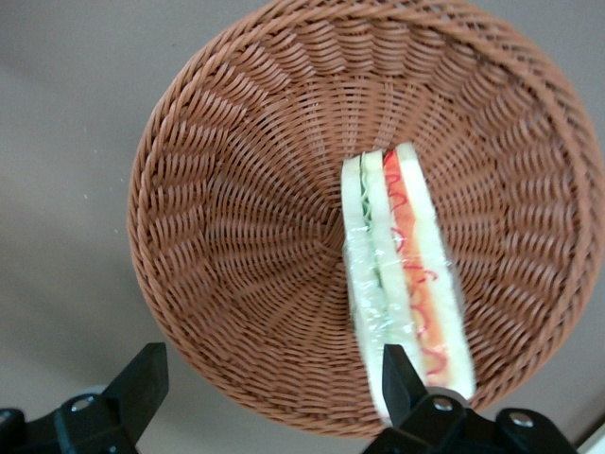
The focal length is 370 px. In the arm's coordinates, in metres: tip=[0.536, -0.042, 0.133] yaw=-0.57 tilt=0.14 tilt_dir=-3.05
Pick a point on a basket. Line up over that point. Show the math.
Basket: pixel (237, 237)
Going straight down, the gripper lands at: (305, 261)
Offset right in the image ≈ -0.052 m
Offset up in the image ≈ 0.018 m
Image right, in the arm's axes = (cos(yaw), sin(yaw)) = (cos(-0.57), sin(-0.57)) = (0.842, -0.540)
Image up, in the arm's axes = (-sin(yaw), cos(yaw)) = (0.540, 0.842)
Move = offset right × image right + offset up × image up = -0.052 × (0.842, -0.540) + 0.018 × (0.540, 0.842) = (-0.034, 0.043) m
Goal = tip + move = (0.536, -0.042) + (-0.034, 0.043) = (0.502, 0.001) m
Distance to move = √((-0.034)² + 0.043²) = 0.055 m
Lined up to begin with (within 0.02 m)? 0.055 ≥ 0.02, so no
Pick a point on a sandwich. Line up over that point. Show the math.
Sandwich: pixel (401, 274)
Going straight down, the gripper lands at: (305, 261)
Offset right in the image ≈ 0.059 m
Offset up in the image ≈ 0.020 m (measured parallel to the ground, though from here the point appears below the landing spot)
Image right, in the arm's axes = (cos(yaw), sin(yaw)) = (cos(-0.57), sin(-0.57)) = (0.842, -0.540)
Image up, in the arm's axes = (-sin(yaw), cos(yaw)) = (0.540, 0.842)
Move = offset right × image right + offset up × image up = 0.059 × (0.842, -0.540) + 0.020 × (0.540, 0.842) = (0.060, -0.015) m
Goal = tip + move = (0.536, -0.042) + (0.060, -0.015) = (0.596, -0.057) m
Distance to move = √(0.060² + (-0.015)²) = 0.062 m
Lined up to begin with (within 0.02 m)? 0.062 ≥ 0.02, so no
